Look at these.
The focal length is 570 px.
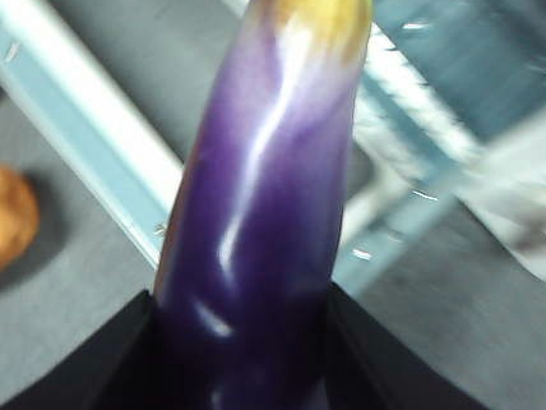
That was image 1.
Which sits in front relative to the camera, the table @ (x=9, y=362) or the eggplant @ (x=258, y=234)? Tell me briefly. Closer: the eggplant
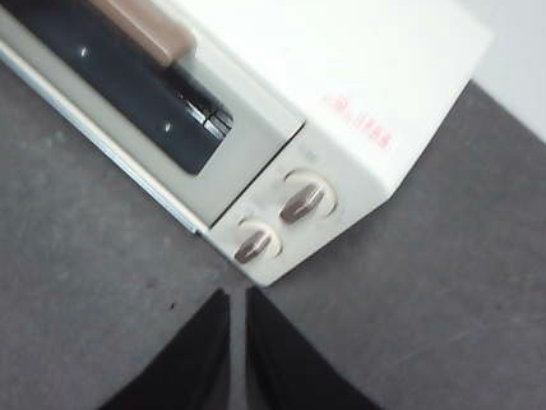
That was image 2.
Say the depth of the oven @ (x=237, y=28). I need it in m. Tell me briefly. Close to 0.327 m.
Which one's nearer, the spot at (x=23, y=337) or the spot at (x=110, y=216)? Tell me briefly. The spot at (x=23, y=337).
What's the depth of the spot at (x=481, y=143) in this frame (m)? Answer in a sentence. The depth is 0.728 m.
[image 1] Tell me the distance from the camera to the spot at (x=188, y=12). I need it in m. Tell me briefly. Maybe 0.355 m.
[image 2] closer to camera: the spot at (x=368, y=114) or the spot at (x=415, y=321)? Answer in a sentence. The spot at (x=368, y=114) is closer.
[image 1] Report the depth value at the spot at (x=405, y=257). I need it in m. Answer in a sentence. It's 0.350 m away.
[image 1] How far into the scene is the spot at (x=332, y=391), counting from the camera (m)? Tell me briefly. Close to 0.103 m.
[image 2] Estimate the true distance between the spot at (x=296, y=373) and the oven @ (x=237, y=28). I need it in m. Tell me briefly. About 0.273 m apart.
